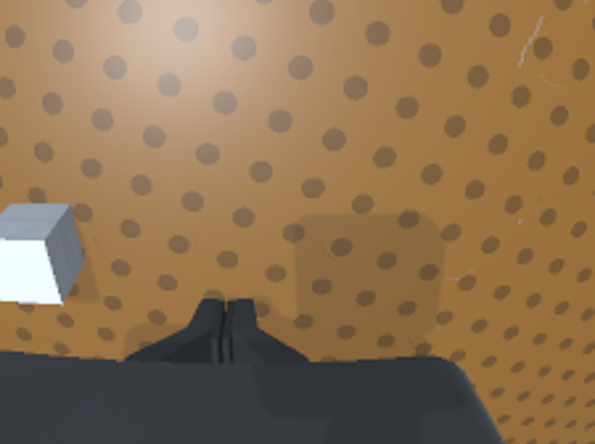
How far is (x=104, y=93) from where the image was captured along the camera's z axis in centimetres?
14.3

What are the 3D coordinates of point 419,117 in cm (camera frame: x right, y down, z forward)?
(3.8, -3.2, 15.2)

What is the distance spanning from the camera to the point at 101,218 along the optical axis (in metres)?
0.164

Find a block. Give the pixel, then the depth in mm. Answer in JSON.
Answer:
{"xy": [33, 252], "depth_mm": 141}

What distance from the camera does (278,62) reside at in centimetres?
14.1

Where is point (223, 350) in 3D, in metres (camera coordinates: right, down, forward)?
(-0.020, 0.035, 0.134)

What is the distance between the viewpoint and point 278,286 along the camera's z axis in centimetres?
18.1

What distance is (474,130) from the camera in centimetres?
15.5

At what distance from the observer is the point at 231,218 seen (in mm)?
166

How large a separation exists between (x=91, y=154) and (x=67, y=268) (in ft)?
0.129

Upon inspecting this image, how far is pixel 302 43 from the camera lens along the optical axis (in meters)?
0.139

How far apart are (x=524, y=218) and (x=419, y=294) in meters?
0.049

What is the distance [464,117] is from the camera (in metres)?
0.152
